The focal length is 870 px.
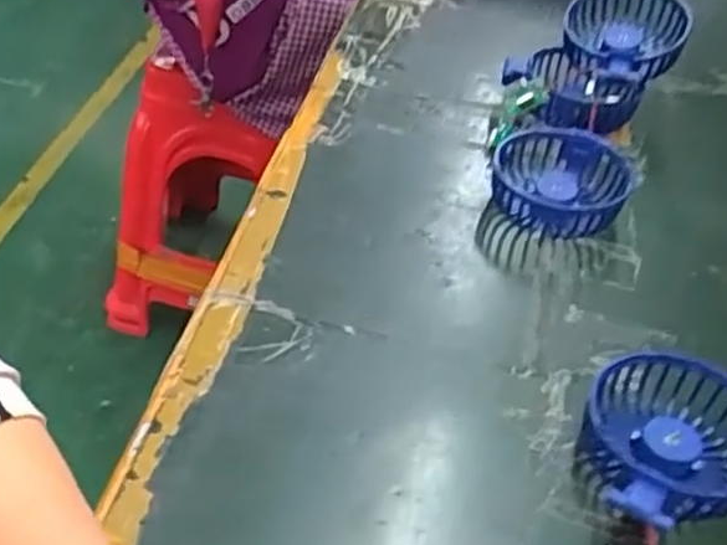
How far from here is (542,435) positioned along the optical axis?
1.501 feet

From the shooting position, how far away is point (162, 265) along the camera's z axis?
1309mm

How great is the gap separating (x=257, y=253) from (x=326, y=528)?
19.9 centimetres

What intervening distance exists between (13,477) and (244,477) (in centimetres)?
13.7

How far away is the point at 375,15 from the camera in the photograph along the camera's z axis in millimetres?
788

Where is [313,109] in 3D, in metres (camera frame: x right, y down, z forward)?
(-0.039, -0.122, 0.669)

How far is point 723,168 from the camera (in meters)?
0.646

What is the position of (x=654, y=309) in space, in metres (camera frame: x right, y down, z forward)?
(0.173, 0.024, 0.543)

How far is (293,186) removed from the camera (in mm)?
597

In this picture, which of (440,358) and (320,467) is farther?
(440,358)

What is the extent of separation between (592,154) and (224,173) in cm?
104.5

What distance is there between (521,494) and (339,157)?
296 millimetres

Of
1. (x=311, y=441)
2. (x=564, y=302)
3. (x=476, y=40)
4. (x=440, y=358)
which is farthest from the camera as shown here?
(x=476, y=40)

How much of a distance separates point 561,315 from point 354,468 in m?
0.174

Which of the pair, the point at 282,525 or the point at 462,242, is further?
the point at 462,242

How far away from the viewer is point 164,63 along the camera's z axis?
1.118m

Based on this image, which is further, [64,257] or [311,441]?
[64,257]

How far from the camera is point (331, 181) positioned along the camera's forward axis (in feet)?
2.009

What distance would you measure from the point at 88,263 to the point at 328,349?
3.658ft

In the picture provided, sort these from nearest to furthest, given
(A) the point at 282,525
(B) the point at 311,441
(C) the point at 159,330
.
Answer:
1. (A) the point at 282,525
2. (B) the point at 311,441
3. (C) the point at 159,330

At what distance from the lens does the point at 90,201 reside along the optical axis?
1.571 metres

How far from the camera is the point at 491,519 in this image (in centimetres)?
41.5

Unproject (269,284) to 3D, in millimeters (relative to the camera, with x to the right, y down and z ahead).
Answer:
(-58, 8, 522)
